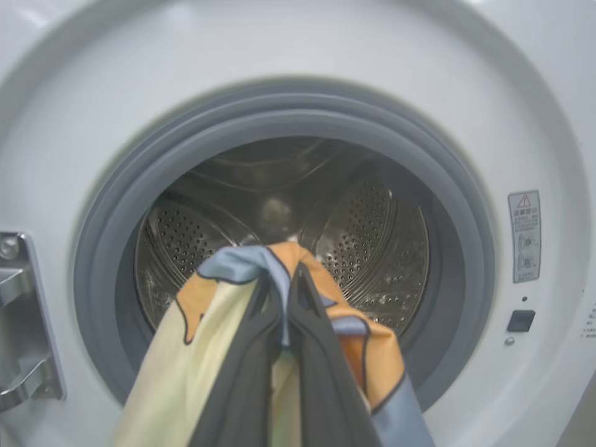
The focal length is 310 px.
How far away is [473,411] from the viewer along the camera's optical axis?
270 mm

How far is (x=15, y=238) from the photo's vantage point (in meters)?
0.17

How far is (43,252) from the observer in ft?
0.59

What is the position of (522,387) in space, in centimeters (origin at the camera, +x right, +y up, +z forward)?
(19.4, -14.2, 26.1)

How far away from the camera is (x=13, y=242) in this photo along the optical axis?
0.17m

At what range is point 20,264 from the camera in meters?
0.18

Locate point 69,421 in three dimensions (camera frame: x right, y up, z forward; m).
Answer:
(-0.175, -0.152, 0.224)

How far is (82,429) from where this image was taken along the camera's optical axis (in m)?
0.23

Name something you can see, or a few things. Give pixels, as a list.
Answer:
- clothes (176, 373)
- steel drum (373, 242)

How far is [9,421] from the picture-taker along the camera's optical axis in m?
0.21

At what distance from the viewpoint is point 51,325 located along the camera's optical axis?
0.20 metres
